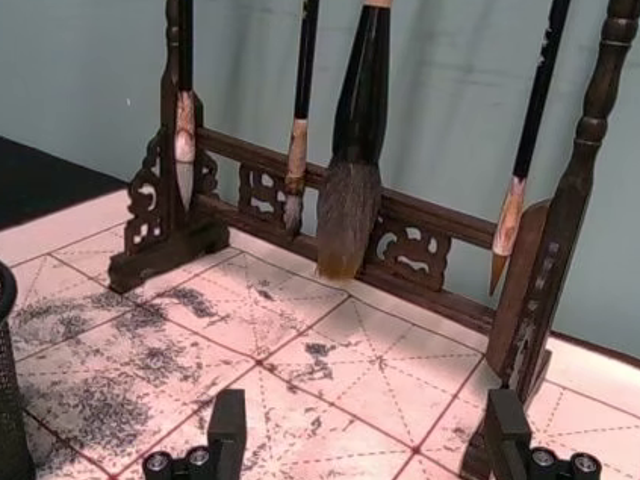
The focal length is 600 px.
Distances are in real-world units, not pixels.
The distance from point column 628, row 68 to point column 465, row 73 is 4 inches.
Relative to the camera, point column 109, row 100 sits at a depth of 22 inches.
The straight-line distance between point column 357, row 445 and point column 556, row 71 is 10 inches.
